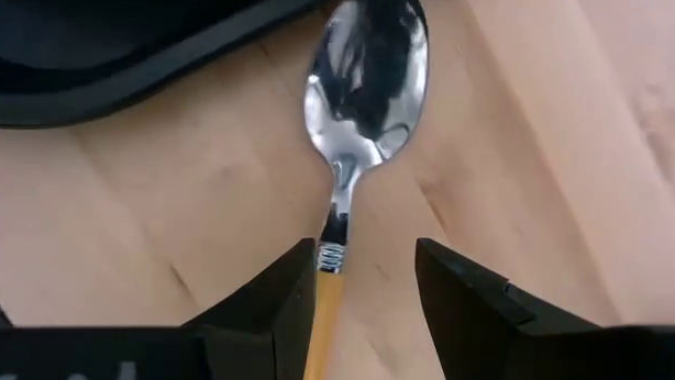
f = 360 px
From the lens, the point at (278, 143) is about 5.0 inches away.
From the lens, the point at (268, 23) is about 4.1 inches away.
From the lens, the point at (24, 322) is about 4.7 inches away.
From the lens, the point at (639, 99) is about 5.6 inches away.
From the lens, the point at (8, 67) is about 4.5 inches away.
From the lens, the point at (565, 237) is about 5.6 inches away.
